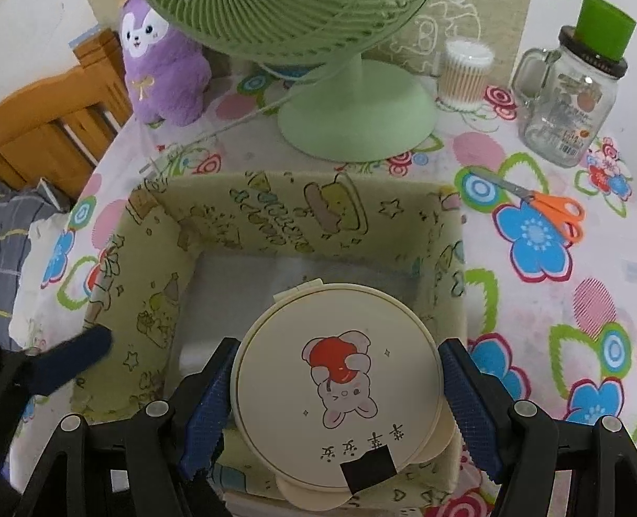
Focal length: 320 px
<question>Any idea how far the surface at <359, 279> is from the surface at <392, 484>?</question>
<answer>Close to 0.148 meters.</answer>
<question>What depth does the camera see the surface at <229, 63> at?</question>
<answer>0.392 meters.</answer>
<question>Distance of the surface at <167, 238> from the lens?</question>
<answer>That's 0.211 meters.</answer>
<question>Which of these two is further from the camera: the surface at <446, 308>, the surface at <496, 296>?</question>
<answer>It would be the surface at <496, 296>.</answer>
<question>Which is farther from the spot the photo was taken from, the surface at <392, 484> or the surface at <359, 279>?</question>
<answer>the surface at <359, 279></answer>
<question>What's the depth of the surface at <190, 111> in this frame?</question>
<answer>About 0.355 meters from the camera.</answer>
<question>How far are the surface at <229, 63> and the surface at <167, 238> from each other?</question>
<answer>approx 0.323 meters</answer>
<question>Tell me how far it is between the surface at <446, 308> and the surface at <190, 111>.</question>
<answer>Just about 0.375 meters.</answer>
